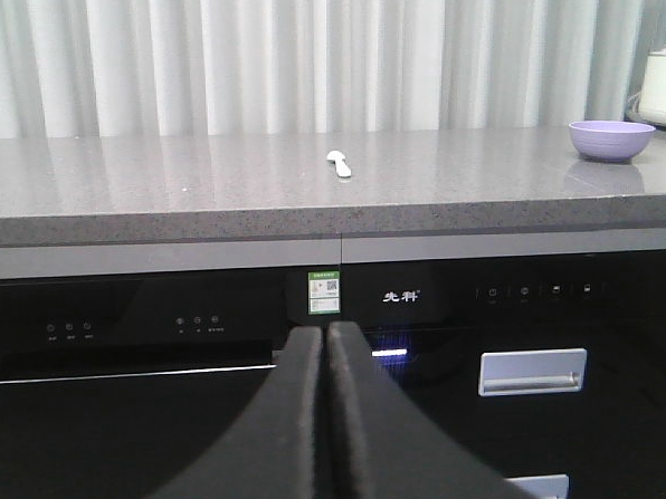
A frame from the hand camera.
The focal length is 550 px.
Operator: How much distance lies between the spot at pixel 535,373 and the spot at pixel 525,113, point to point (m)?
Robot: The distance is about 0.745m.
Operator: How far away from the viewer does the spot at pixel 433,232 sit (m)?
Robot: Depth: 0.752m.
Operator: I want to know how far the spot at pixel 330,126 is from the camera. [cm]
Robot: I'd say 132.9cm.
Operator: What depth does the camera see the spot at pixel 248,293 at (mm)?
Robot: It's 770mm away.
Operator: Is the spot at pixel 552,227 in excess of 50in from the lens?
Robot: No.
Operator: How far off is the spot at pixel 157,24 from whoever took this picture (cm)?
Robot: Its depth is about 121.3cm.
